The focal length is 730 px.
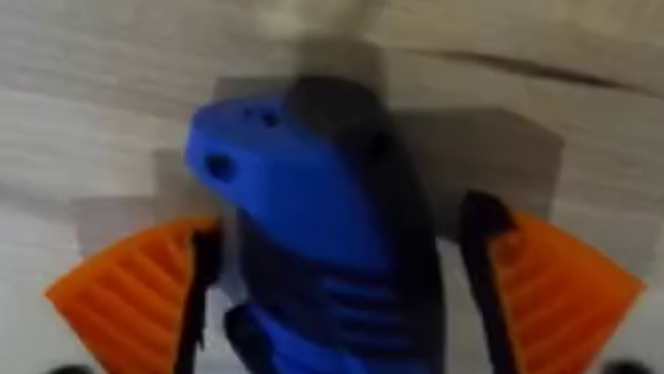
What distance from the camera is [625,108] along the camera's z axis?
0.185 m

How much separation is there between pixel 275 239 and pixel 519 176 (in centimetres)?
6.8

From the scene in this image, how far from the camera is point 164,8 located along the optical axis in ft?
0.527

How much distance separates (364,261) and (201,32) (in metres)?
0.066

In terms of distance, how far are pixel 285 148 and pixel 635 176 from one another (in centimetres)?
9.8

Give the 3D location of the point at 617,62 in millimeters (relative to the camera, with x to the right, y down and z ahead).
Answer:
(70, -30, 178)

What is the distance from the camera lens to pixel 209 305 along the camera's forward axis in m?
0.207

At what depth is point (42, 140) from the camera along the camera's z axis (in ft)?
0.577

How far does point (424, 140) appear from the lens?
0.608ft

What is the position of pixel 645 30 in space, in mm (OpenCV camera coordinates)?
(75, -37, 174)

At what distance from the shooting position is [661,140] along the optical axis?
7.55 inches

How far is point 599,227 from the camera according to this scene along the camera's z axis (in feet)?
0.677

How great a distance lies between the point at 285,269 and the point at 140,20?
2.63 inches

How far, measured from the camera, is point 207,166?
171mm

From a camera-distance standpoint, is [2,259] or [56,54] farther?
[2,259]

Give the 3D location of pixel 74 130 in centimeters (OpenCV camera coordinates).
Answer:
(-6.2, -1.4, 17.5)

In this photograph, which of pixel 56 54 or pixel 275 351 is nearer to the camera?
pixel 56 54

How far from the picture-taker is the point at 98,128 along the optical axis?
6.89 inches

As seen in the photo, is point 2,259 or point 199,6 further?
point 2,259

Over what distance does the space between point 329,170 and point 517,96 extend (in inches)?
2.05
